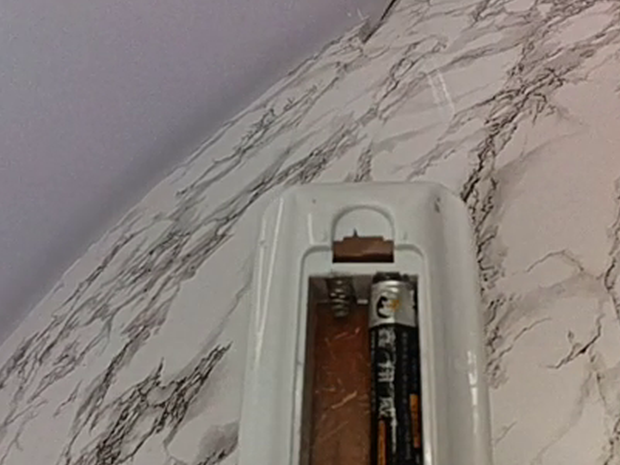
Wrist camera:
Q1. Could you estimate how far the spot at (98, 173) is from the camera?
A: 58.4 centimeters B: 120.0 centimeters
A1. A: 58.4 centimeters

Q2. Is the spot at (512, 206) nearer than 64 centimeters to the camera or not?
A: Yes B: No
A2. A: Yes

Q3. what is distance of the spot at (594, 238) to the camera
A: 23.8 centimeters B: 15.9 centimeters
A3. A: 23.8 centimeters

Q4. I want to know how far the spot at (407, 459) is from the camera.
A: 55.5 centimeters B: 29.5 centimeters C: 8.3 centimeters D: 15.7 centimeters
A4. C: 8.3 centimeters

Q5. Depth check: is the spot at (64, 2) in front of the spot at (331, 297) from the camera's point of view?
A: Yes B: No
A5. B: No

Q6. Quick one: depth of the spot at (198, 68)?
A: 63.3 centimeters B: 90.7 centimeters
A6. A: 63.3 centimeters

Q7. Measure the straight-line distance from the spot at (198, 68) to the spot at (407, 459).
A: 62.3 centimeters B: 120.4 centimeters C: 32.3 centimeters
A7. A: 62.3 centimeters

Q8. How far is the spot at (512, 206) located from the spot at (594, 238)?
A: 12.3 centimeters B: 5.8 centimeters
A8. B: 5.8 centimeters

